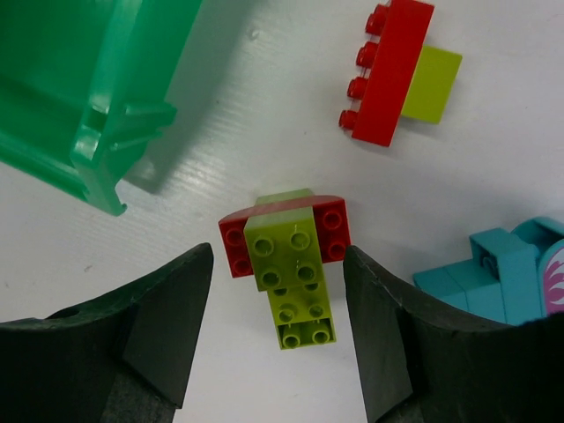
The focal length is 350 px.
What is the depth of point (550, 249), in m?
0.178
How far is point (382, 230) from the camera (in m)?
0.210
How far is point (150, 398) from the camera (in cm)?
8.9
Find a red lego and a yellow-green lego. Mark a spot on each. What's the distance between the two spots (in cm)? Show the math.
Red lego: pixel (400, 22), depth ≈ 15.0 cm
Yellow-green lego: pixel (437, 65), depth ≈ 15.5 cm
Difference in the image plane ≈ 2.5 cm
Depth difference = 15.5 − 15.0 = 0.5 cm
Total distance = √(difference in the image plane² + depth difference²) = √(2.5² + 0.5²) = 2.5 cm
